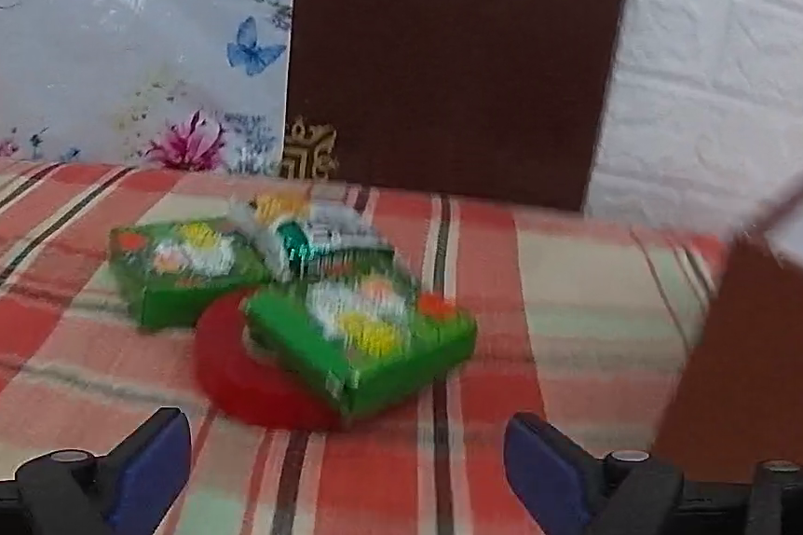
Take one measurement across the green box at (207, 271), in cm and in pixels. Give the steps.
Real span ≈ 6.4 cm
Endpoints: (115, 280), (266, 266)
Span in pixels = √((266 - 115)² + (280 - 266)²) = 152 px
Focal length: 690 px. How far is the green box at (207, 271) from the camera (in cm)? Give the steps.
Depth = focal length · real span / span in pixels = 690 · 6.4 / 152 = 29.1 cm
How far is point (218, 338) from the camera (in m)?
0.245
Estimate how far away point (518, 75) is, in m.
0.399
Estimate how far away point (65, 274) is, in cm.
29.1
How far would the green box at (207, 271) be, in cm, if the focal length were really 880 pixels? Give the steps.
Depth = focal length · real span / span in pixels = 880 · 6.4 / 152 = 37.1 cm
